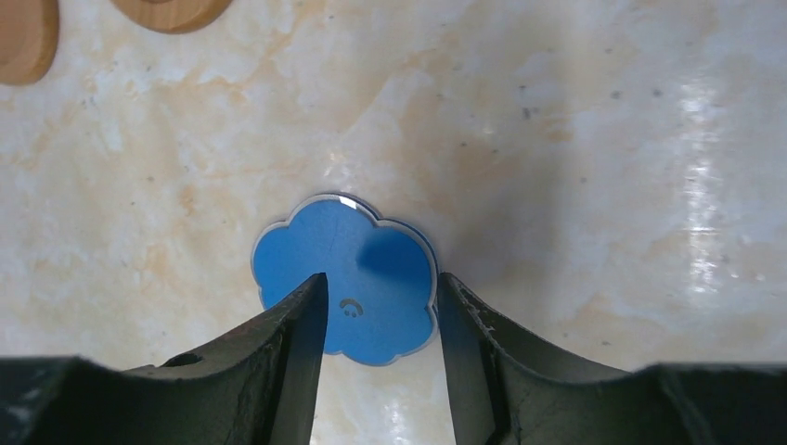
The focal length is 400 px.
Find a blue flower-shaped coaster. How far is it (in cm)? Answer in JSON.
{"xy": [334, 240], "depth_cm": 16.5}
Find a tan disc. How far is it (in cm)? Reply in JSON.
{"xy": [33, 36], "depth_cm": 19.5}
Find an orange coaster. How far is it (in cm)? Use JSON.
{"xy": [154, 19], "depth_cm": 16.5}
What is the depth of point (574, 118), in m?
0.120
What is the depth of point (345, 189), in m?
0.157
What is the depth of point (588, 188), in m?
0.124
